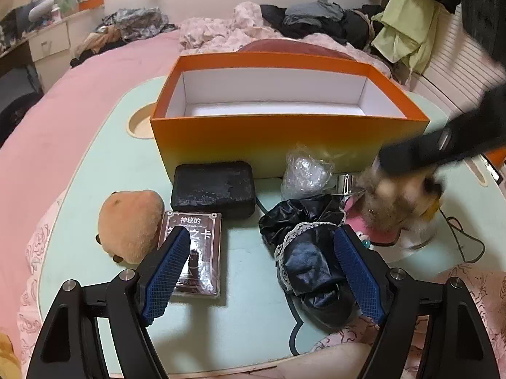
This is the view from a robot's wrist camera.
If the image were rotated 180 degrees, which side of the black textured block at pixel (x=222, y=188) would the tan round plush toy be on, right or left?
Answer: right
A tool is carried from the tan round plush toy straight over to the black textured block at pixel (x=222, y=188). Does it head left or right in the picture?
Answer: right
